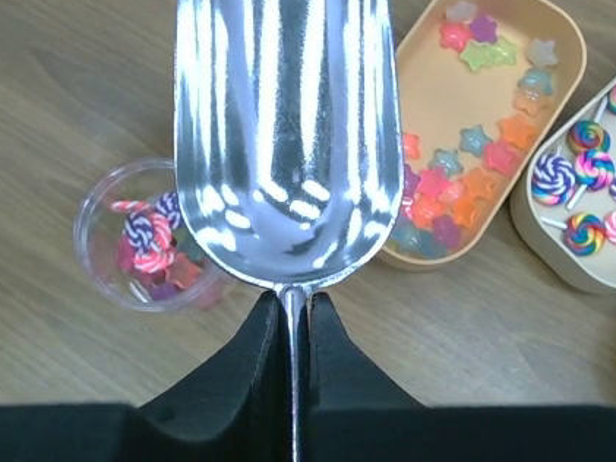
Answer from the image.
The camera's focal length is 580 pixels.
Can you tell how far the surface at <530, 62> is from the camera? 38.0 centimetres
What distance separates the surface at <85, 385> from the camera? 34.8 centimetres
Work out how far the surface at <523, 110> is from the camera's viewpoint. 37.2 centimetres
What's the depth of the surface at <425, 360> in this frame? 34.6 centimetres
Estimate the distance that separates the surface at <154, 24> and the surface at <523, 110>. 25.7 centimetres
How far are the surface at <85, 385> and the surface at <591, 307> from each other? 31.3 centimetres
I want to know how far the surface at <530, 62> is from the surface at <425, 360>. 21.0 centimetres
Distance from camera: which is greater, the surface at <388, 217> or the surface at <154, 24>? the surface at <154, 24>
